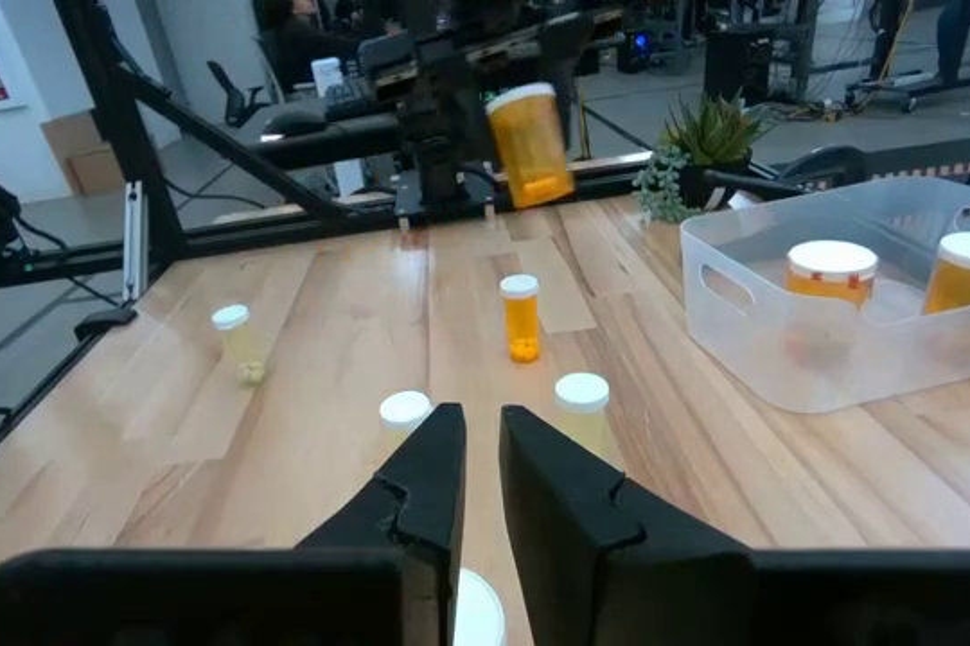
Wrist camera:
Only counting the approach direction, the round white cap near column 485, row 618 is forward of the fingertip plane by 0.04 m.
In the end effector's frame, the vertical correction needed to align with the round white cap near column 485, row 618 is 0.10 m down.
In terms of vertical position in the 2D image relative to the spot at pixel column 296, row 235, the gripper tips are further down.
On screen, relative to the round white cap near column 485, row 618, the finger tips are higher.
